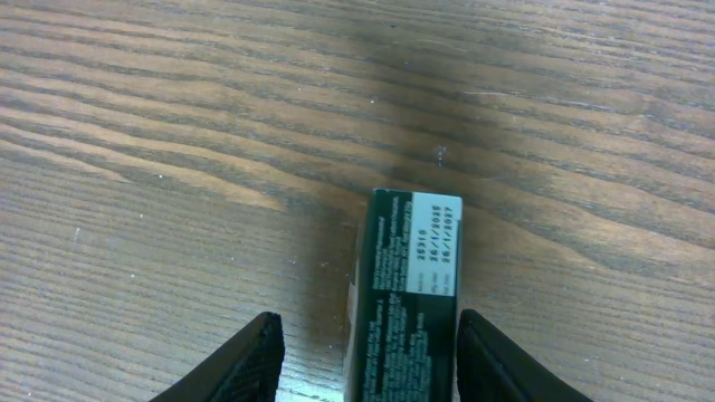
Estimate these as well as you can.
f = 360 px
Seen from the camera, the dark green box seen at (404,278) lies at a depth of 8.7 centimeters.
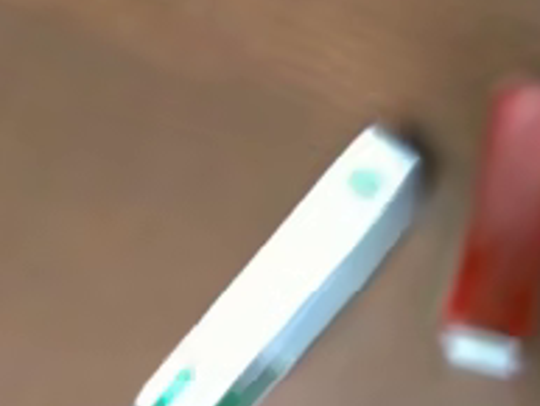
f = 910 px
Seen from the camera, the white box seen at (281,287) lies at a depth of 31.9 centimeters.
